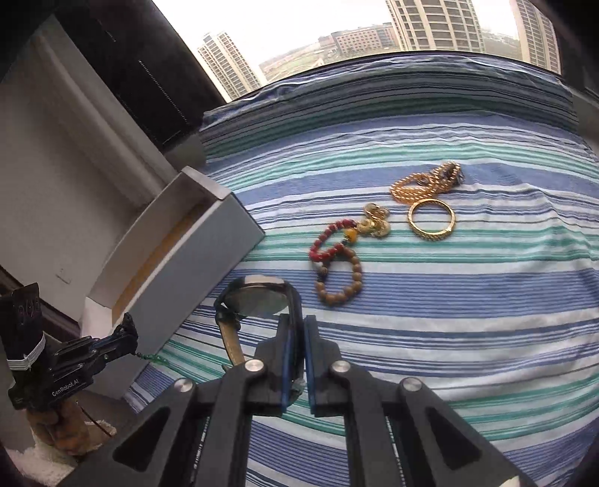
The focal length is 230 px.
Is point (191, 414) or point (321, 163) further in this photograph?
point (321, 163)

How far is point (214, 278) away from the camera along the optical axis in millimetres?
355

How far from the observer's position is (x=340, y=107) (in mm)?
477

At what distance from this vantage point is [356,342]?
22.8 cm

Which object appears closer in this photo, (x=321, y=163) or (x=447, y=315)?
(x=447, y=315)

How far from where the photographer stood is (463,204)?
9.99 inches

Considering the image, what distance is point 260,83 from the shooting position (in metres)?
0.62

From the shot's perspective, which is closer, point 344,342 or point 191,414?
point 191,414

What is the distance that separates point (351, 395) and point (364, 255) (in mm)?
236

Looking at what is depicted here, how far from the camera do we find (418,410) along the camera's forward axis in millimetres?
52

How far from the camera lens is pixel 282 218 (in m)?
0.39

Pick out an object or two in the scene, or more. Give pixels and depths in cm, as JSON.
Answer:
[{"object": "watch", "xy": [258, 299], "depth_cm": 13.1}]

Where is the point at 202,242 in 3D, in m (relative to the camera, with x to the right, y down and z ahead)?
(-0.135, -0.023, 0.312)

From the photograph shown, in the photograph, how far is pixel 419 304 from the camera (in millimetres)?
220

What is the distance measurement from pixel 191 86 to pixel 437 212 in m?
0.89

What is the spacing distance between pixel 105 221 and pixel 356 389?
1245mm

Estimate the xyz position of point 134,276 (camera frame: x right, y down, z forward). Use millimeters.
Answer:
(-452, 51, 524)

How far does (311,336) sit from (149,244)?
0.59 meters
